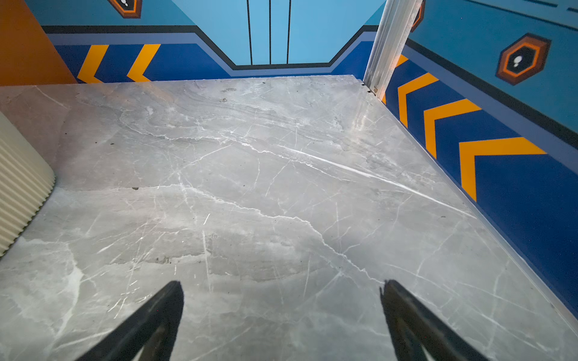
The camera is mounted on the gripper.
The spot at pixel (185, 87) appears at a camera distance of 36.5 cm.
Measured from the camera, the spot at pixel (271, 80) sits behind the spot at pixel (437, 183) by 15.6 cm.
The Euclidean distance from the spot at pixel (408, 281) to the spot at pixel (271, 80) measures 36.6 cm.
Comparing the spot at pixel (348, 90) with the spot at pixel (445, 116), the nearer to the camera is the spot at pixel (445, 116).
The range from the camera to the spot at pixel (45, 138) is 26.5 cm.
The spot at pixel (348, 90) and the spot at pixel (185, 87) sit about 30.0 cm from each other.
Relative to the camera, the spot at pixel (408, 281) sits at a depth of 17.0 cm.
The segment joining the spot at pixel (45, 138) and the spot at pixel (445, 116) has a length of 56.9 cm.
